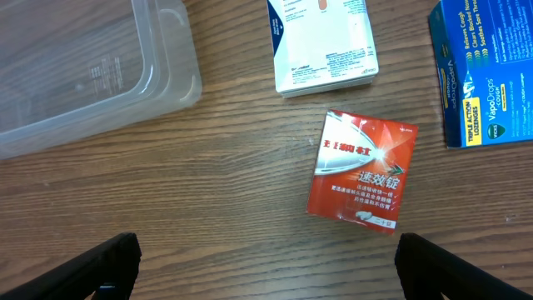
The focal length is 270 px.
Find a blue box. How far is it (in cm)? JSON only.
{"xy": [488, 71], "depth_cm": 18.8}
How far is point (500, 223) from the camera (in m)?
0.22
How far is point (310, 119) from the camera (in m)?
0.25
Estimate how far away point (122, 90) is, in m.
0.30
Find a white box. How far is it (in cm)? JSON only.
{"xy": [323, 42], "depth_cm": 21.1}
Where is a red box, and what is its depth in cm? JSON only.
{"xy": [359, 170], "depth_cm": 21.1}
